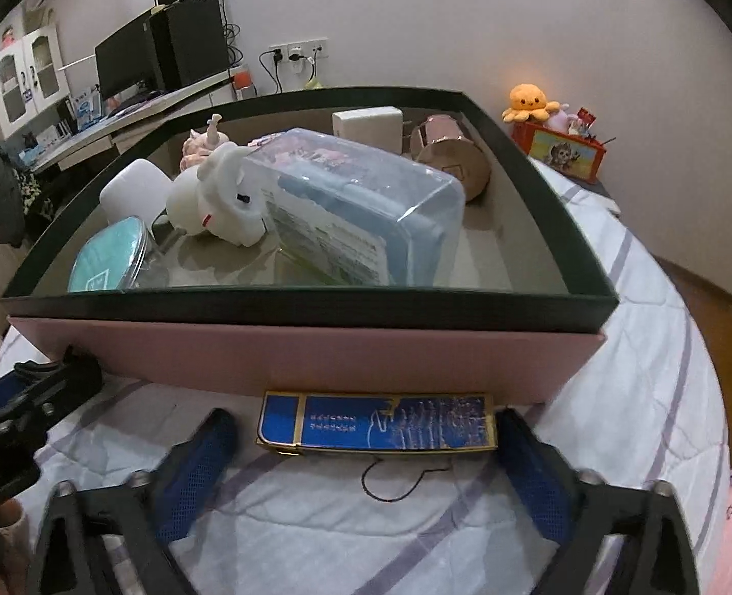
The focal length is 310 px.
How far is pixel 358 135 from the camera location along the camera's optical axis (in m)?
0.21

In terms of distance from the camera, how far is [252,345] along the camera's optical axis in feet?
0.27

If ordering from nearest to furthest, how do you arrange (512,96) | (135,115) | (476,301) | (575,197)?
(476,301), (575,197), (135,115), (512,96)

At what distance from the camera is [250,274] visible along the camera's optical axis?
0.15 meters

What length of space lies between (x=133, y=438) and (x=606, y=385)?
20.8 centimetres

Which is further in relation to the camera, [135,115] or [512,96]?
[512,96]

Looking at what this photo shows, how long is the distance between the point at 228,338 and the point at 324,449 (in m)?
0.04

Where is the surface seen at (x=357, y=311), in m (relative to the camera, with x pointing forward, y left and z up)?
(0.071, 0.002, -0.003)

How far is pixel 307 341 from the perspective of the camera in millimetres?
79

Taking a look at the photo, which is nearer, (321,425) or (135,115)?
(321,425)

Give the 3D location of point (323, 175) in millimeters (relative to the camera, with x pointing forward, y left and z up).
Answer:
(100, 14, 41)

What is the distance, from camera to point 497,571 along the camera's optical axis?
0.07m

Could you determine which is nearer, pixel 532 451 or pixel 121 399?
pixel 532 451

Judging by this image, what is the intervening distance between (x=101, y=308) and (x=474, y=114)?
0.24 m

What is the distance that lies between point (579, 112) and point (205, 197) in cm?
135.3

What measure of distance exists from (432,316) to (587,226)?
186 millimetres

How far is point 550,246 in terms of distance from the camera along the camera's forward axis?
0.10 meters

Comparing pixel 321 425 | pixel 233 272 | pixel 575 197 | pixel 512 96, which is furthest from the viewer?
pixel 512 96

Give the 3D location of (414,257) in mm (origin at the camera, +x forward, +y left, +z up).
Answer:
(89, -14, 11)

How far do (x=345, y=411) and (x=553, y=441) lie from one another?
79 millimetres

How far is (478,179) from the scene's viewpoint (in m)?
0.17

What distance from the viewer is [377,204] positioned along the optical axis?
87 millimetres

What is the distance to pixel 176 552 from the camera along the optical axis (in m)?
0.07
